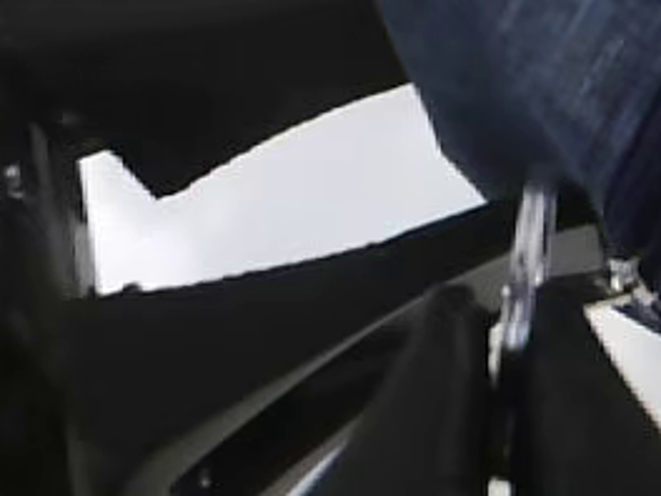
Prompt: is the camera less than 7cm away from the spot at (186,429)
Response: nope

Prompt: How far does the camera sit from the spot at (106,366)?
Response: 16.5cm

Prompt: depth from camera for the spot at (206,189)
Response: 40.0cm

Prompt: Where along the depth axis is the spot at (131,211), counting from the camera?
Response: 41.6cm

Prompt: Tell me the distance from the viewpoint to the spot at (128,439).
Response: 16.1cm

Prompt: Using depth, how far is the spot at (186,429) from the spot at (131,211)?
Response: 26.3cm

